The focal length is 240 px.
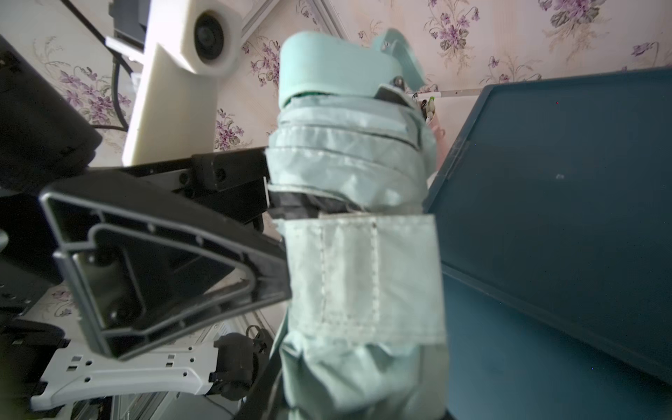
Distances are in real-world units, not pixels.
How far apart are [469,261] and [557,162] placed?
0.097 metres

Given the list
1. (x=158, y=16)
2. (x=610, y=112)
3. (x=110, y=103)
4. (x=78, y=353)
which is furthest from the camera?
(x=110, y=103)

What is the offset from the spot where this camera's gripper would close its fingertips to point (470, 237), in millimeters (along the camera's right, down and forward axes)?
(105, -29, 93)

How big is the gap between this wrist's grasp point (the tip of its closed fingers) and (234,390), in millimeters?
435

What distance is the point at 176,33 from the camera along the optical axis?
104mm

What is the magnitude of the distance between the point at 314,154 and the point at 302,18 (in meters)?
0.765

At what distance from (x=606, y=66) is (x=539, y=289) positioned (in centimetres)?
55.9

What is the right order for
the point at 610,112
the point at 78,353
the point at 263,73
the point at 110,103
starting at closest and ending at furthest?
1. the point at 610,112
2. the point at 78,353
3. the point at 110,103
4. the point at 263,73

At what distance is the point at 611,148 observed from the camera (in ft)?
0.538

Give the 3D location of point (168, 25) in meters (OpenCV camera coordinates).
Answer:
(-0.075, -0.076, 0.104)

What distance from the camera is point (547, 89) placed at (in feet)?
0.696

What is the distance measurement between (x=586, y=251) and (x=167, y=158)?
0.250 metres

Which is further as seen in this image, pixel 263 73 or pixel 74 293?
pixel 263 73

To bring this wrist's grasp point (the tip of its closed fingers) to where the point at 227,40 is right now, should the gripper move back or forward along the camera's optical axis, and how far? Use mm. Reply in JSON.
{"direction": "forward", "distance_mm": 28}

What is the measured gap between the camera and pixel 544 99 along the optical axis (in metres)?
0.209

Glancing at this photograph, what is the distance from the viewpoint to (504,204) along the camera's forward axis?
18.6 cm

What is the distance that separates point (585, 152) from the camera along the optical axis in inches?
6.77

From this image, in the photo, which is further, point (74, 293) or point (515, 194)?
point (515, 194)

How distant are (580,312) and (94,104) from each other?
0.740 meters

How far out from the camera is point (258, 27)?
59.5 cm

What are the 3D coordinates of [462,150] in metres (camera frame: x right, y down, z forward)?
(0.122, -0.053, 0.231)

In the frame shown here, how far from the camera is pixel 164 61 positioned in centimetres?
11.1

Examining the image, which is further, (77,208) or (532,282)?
(532,282)

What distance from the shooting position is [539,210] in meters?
0.170

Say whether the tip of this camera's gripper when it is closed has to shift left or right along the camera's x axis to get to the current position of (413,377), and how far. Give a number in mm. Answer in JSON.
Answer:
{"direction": "right", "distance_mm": 18}

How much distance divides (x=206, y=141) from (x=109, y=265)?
3.23 inches

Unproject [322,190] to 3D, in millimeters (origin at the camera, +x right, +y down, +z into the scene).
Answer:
(-4, -5, 67)
